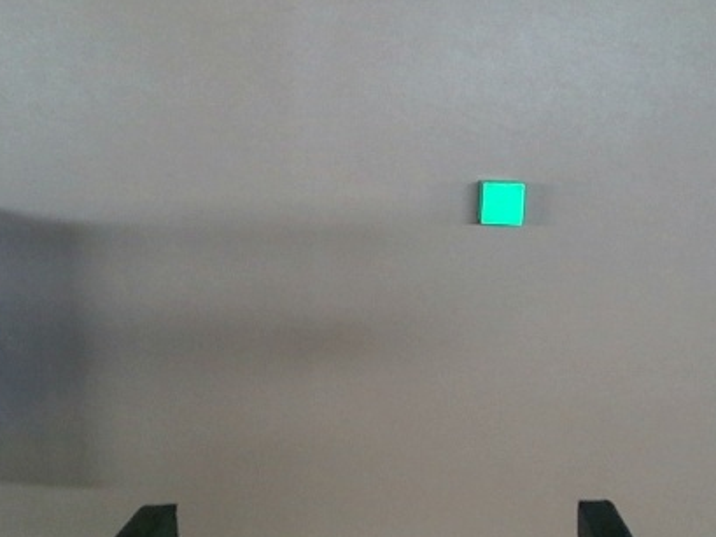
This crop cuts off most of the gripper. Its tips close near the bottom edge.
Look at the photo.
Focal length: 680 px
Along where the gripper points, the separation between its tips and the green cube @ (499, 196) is 41.9 cm.
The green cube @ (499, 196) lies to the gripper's right.
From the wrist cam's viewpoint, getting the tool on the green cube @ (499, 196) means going up.
